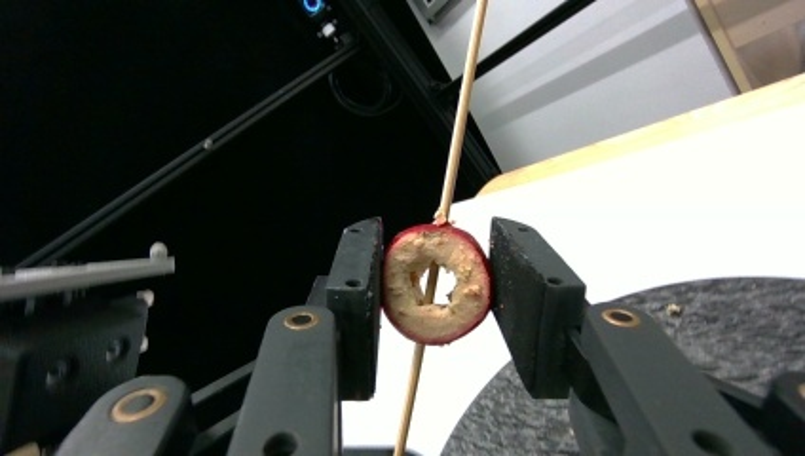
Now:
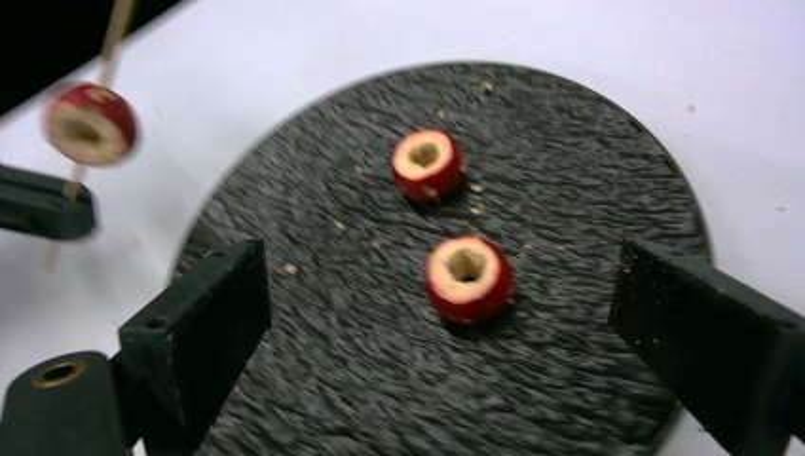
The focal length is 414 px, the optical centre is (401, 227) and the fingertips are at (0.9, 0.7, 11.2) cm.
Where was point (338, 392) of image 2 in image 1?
out of view
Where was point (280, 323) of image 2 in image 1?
out of view
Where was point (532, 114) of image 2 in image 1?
[745, 322]
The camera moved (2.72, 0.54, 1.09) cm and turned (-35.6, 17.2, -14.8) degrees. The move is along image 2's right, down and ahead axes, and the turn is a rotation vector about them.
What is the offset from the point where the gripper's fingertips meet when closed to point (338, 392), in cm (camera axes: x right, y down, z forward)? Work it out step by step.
In image 1: out of view, so can't triangulate
Estimated depth: about 14.5 cm
Right of the camera = (x - centre x) * depth / focal length = (338 - 401) * 14.5 / 414 = -2.2 cm
Down from the camera = (y - centre y) * depth / focal length = (392 - 227) * 14.5 / 414 = 5.8 cm
Offset = (right, down, depth) - fingertips = (-2.2, 5.8, 14.5) - (0.9, 0.7, 11.2) = (-3.1, 5.1, 3.3) cm
Between the fingers? no
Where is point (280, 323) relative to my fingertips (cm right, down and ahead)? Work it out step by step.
In image 1: out of view, so can't triangulate
Estimated depth: about 16.8 cm
Right of the camera = (x - centre x) * depth / focal length = (280 - 401) * 16.8 / 414 = -4.9 cm
Down from the camera = (y - centre y) * depth / focal length = (323 - 227) * 16.8 / 414 = 3.9 cm
Offset = (right, down, depth) - fingertips = (-4.9, 3.9, 16.8) - (0.9, 0.7, 11.2) = (-5.8, 3.2, 5.6) cm
Between the fingers? no
